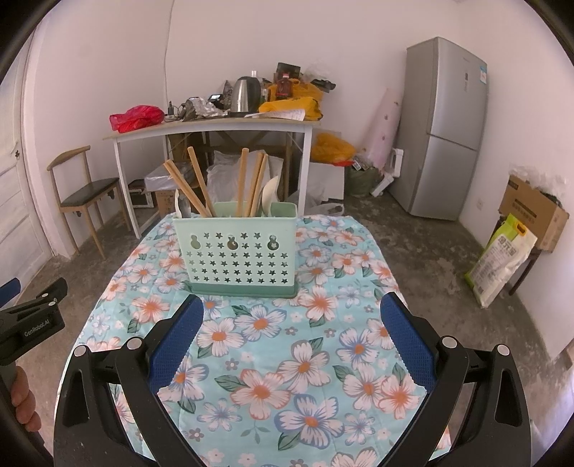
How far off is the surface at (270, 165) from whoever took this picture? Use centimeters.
About 149.0 cm.
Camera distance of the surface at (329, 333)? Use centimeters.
About 29.4 cm.
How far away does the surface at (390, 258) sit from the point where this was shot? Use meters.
About 1.254 m.
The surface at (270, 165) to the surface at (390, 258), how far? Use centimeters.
About 101.1 cm.
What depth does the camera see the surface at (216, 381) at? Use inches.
About 8.6 in.
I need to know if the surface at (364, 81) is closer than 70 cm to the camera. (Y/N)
N.
